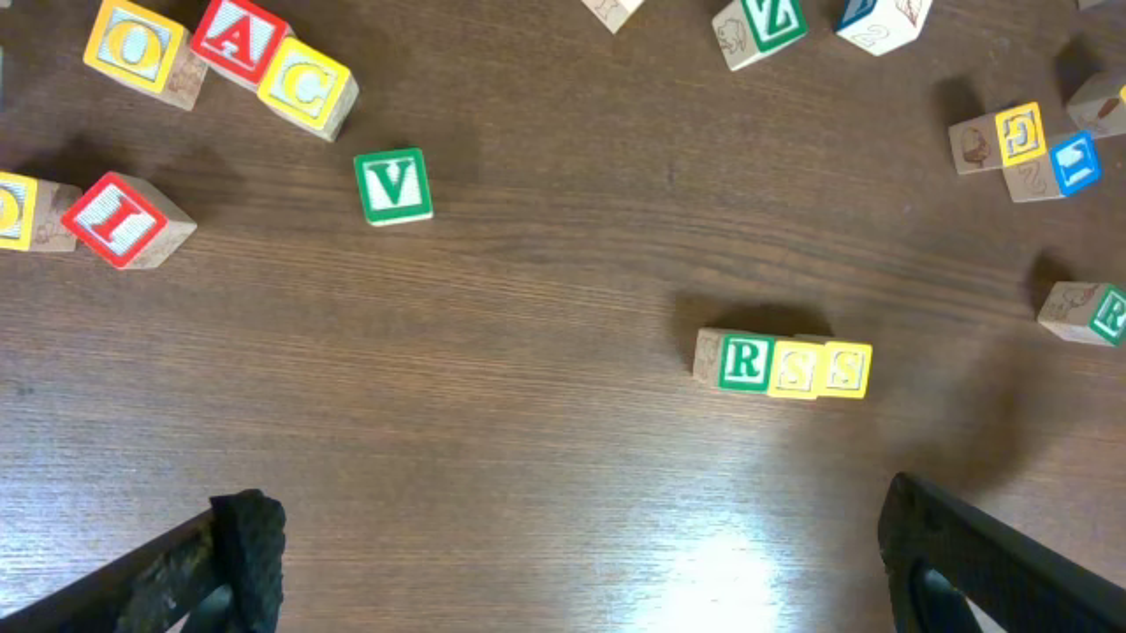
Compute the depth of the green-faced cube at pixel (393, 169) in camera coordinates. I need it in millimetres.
About 257 millimetres from the camera.

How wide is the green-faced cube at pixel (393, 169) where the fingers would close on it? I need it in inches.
Something like 1.1 inches.

